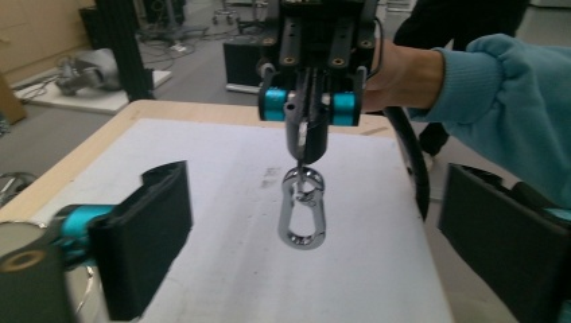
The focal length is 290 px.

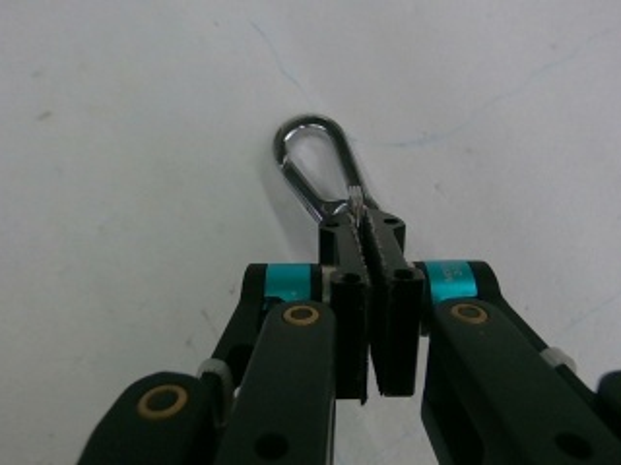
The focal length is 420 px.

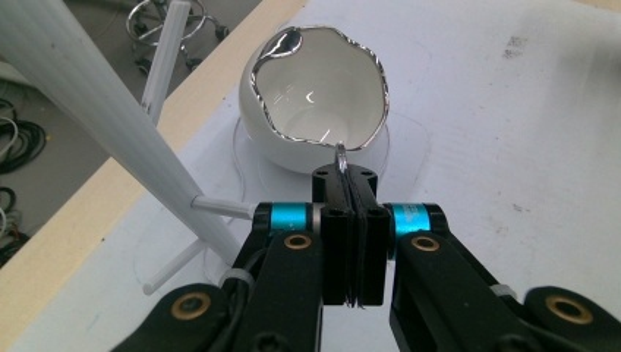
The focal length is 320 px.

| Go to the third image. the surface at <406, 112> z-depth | 0.373 meters |
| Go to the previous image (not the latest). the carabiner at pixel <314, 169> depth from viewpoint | 0.136 meters |
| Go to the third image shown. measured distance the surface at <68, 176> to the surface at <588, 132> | 1.335 meters |
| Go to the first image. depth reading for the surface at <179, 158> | 0.485 meters |
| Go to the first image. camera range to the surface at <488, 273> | 0.076 meters |
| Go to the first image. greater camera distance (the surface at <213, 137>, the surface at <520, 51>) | the surface at <213, 137> |
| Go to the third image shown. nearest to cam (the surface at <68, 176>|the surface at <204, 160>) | the surface at <204, 160> |
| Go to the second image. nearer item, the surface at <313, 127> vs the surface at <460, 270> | the surface at <460, 270> |
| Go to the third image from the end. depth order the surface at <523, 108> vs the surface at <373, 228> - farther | the surface at <373, 228> |
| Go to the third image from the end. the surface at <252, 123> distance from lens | 0.608 meters |
